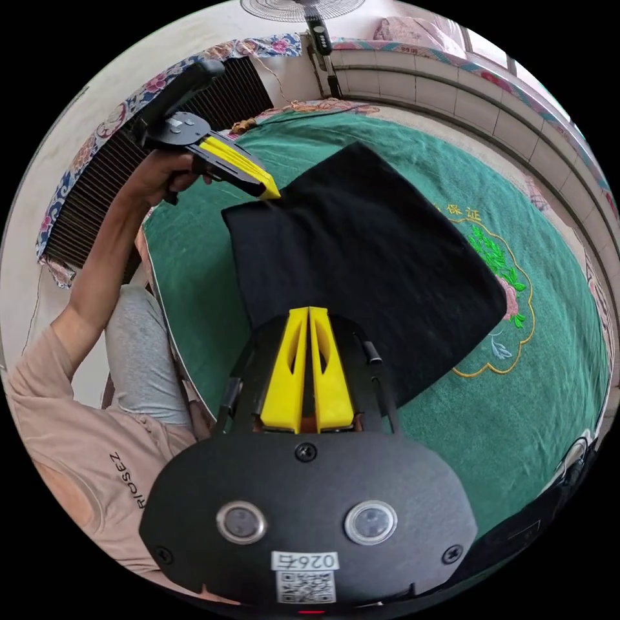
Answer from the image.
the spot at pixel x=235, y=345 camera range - 50 centimeters
